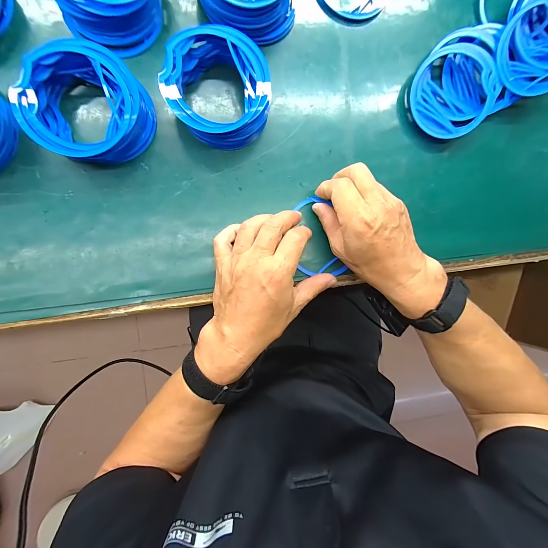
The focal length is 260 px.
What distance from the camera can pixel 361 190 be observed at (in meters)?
0.248

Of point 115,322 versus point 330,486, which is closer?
point 330,486

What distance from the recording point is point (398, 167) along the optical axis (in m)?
0.321

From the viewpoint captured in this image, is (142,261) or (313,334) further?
(313,334)

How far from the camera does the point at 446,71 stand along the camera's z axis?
12.59 inches

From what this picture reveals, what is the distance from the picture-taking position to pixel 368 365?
503mm

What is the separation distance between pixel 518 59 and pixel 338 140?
23.6cm

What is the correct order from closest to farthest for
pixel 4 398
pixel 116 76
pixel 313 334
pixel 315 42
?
pixel 116 76, pixel 315 42, pixel 313 334, pixel 4 398

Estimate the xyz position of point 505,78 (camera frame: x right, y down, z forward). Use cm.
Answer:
(27.3, -23.0, 31.0)

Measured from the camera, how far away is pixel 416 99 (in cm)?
31.1

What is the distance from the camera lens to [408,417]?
118.8 centimetres

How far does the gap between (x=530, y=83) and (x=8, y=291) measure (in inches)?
24.26

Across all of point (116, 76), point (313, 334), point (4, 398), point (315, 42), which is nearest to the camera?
point (116, 76)

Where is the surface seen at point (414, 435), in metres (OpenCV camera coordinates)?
(0.628, 0.723, 1.177)

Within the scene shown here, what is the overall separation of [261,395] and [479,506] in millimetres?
210

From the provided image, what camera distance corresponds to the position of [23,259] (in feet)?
0.852

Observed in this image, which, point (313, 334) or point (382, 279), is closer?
point (382, 279)

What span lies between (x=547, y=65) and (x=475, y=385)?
37.8cm

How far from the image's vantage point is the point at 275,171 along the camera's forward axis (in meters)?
0.299

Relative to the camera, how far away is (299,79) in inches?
11.77

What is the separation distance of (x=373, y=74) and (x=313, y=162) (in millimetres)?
128

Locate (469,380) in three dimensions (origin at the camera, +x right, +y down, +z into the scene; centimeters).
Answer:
(20.9, 11.3, 28.1)

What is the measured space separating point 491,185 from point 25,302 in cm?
55.2
